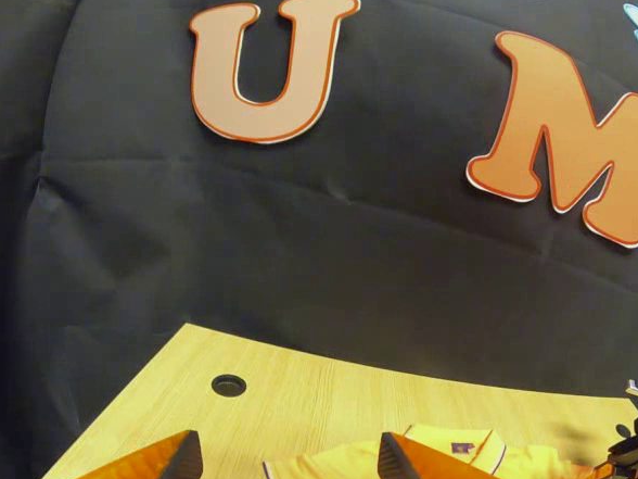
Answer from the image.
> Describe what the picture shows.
A yellow garment lies on a light wooden table in front of a black backdrop with large orange letters, with orange and black gripper fingers at the bottom edge.
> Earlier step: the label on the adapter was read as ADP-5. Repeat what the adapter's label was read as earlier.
ADP-5
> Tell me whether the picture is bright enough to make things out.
yes, it's well enough lit
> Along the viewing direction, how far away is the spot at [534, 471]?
Approximately 31.9 cm
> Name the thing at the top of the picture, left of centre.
an orange letter U
